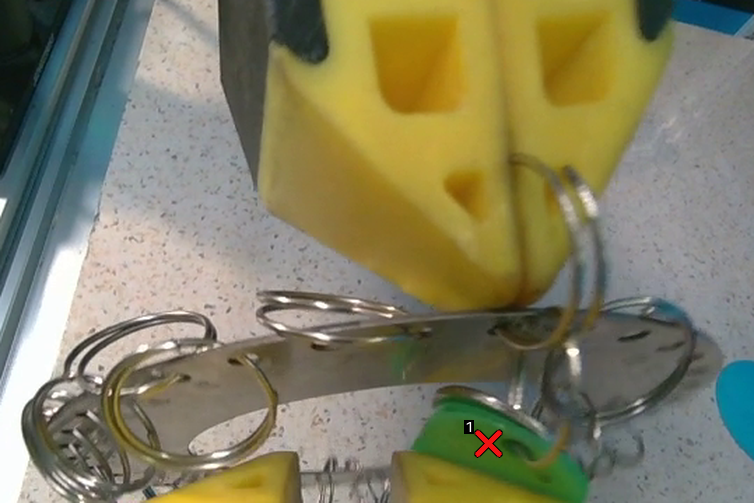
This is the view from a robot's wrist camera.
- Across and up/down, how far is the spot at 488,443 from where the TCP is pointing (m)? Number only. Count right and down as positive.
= +0.022, -0.011
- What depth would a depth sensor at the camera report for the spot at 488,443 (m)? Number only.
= 0.086
